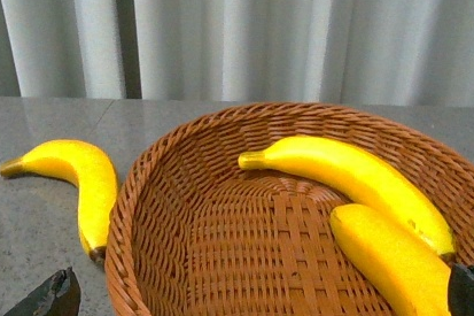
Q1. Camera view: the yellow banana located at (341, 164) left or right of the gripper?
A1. Right, I think.

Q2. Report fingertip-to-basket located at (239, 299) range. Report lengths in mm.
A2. Estimated at 203 millimetres.

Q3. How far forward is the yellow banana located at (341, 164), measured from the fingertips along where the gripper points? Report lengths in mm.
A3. Roughly 263 millimetres.

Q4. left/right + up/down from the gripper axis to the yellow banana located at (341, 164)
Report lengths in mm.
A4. It's 99 millimetres to the right and 116 millimetres down.

